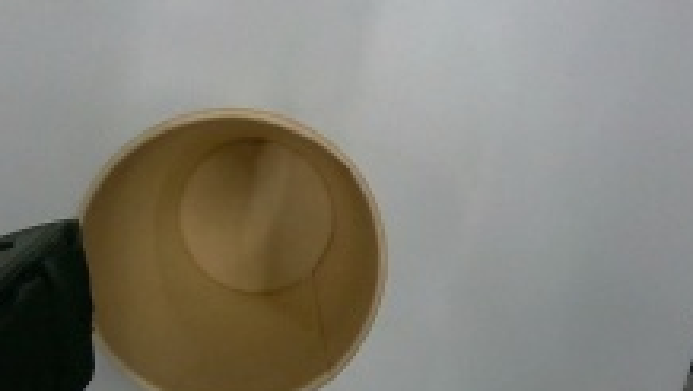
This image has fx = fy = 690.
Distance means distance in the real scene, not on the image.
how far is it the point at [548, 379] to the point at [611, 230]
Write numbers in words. six centimetres
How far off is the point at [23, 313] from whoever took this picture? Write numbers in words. eight centimetres
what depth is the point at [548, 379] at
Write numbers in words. twenty-five centimetres
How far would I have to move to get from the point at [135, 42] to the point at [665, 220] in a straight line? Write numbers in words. twenty centimetres
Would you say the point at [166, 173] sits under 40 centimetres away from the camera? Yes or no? yes
